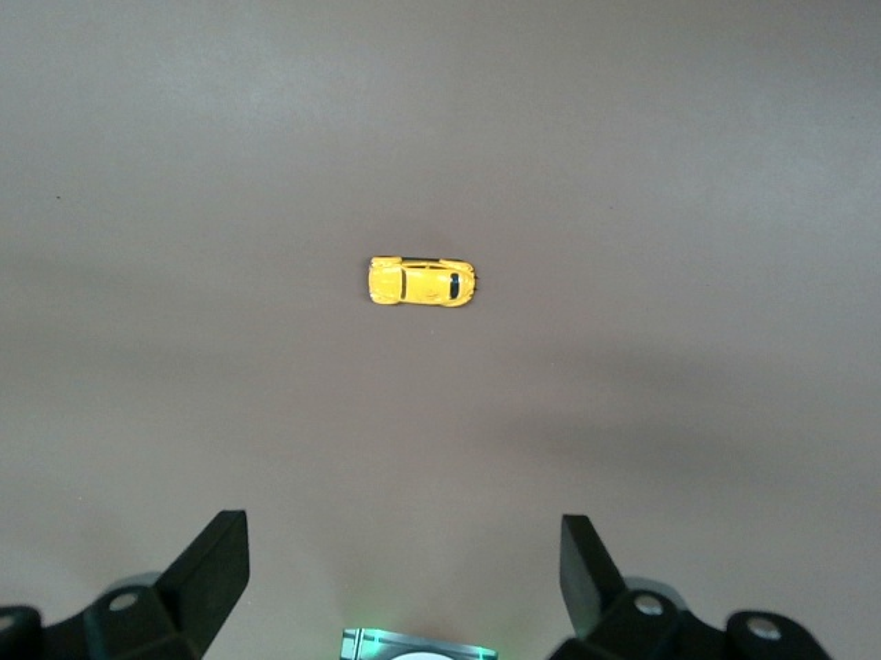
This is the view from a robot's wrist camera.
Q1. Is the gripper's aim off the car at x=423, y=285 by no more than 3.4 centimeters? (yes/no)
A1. No.

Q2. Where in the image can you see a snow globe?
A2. Not in this picture.

